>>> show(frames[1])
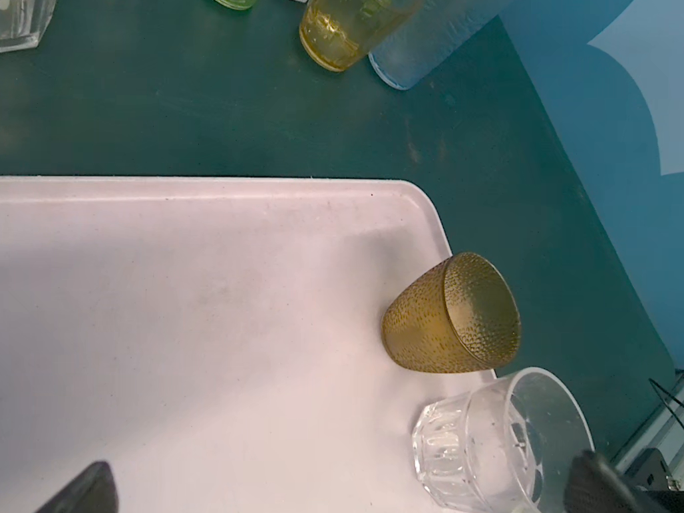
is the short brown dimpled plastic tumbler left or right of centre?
right
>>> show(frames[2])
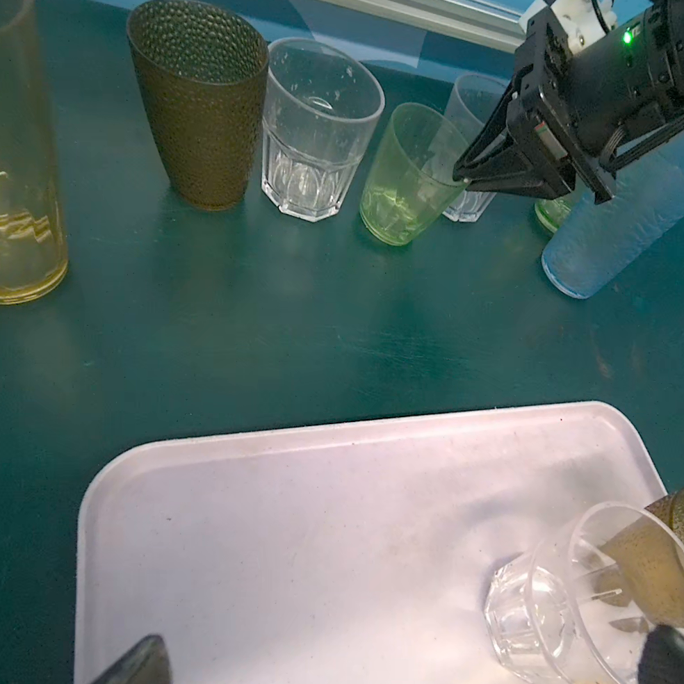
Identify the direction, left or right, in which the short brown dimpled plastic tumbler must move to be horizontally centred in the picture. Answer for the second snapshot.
right
